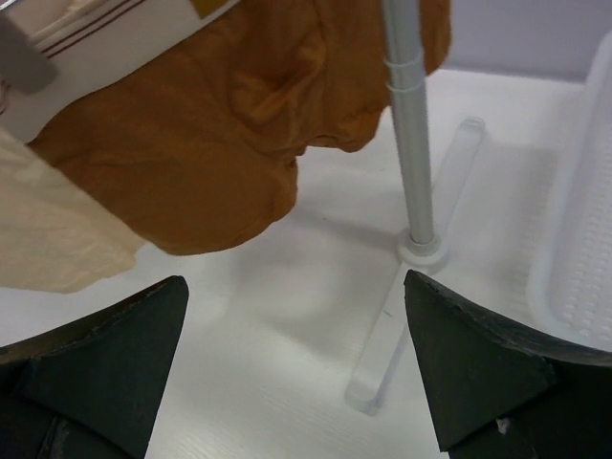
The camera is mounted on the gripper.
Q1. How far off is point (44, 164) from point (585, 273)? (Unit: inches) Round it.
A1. approximately 18 inches

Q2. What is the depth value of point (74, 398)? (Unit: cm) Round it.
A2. approximately 8 centimeters

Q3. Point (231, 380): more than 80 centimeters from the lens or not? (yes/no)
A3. no

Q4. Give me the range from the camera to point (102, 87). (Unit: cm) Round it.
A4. approximately 20 centimeters

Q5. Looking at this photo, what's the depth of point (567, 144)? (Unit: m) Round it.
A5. approximately 0.34 meters

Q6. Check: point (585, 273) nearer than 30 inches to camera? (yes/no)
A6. yes

